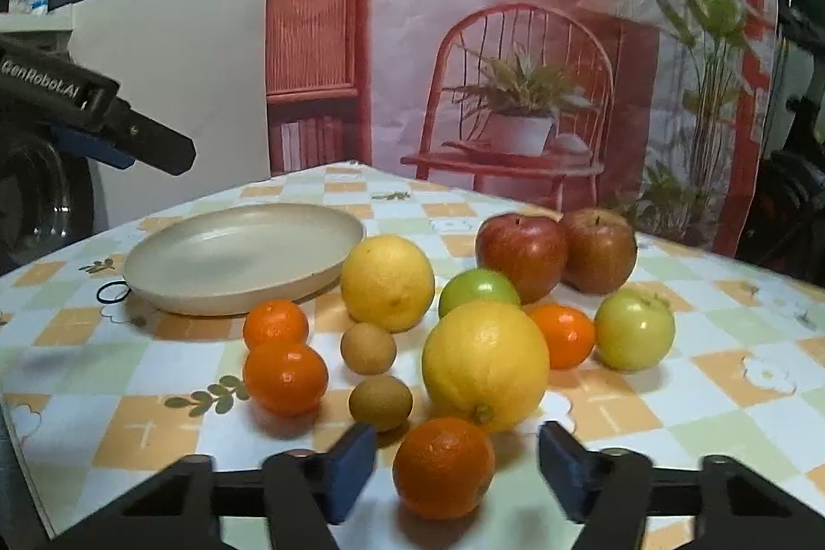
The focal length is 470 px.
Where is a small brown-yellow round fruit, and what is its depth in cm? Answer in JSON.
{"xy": [367, 346], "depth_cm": 23.2}
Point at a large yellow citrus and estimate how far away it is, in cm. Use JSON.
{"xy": [487, 355], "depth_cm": 18.1}
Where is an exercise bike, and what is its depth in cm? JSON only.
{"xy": [804, 232], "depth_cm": 101.4}
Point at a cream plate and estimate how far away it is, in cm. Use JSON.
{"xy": [215, 264], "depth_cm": 34.2}
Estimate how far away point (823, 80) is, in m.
0.857
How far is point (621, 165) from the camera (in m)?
1.026
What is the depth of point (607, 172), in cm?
103.0
